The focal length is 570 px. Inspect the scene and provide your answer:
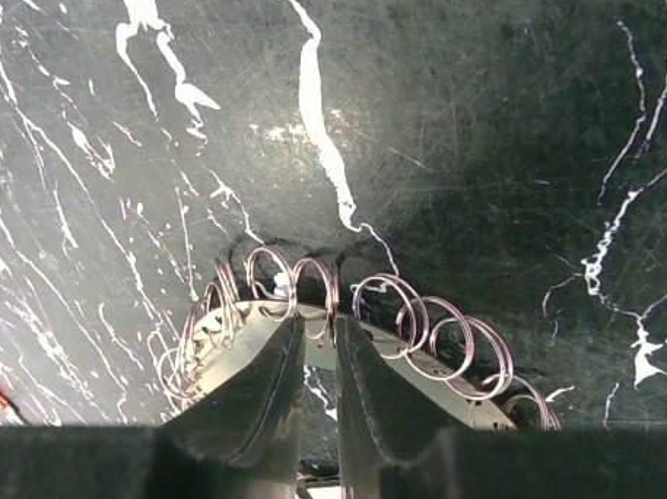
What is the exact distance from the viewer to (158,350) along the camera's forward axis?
24.6 centimetres

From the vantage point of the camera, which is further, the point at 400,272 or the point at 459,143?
the point at 400,272

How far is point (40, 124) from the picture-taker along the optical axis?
0.19 meters

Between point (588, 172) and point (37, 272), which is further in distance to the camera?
point (37, 272)

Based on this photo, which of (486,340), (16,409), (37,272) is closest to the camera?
(486,340)

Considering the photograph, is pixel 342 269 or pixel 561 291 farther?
pixel 342 269

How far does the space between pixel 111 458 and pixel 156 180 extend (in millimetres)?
154

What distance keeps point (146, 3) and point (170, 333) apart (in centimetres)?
13.4

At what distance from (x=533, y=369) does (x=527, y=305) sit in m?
0.02

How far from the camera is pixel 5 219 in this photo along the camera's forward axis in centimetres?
24.4

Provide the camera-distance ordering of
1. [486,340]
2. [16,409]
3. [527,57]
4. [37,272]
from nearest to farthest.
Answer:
[527,57]
[486,340]
[37,272]
[16,409]

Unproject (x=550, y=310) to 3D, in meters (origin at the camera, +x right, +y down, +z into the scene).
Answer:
(0.050, 0.014, 0.132)

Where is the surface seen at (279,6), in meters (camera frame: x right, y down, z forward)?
(-0.011, -0.051, 0.121)

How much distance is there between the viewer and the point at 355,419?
85mm

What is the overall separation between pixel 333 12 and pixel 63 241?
0.540 ft

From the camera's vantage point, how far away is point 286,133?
0.459ft

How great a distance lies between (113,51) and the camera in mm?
152

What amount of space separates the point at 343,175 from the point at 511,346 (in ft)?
0.20

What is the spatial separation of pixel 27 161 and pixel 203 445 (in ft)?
0.58

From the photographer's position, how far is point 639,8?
3.54 inches

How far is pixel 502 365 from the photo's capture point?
0.14m

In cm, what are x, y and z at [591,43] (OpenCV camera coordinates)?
(4.3, -3.5, 9.6)

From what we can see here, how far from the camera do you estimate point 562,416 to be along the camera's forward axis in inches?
5.91
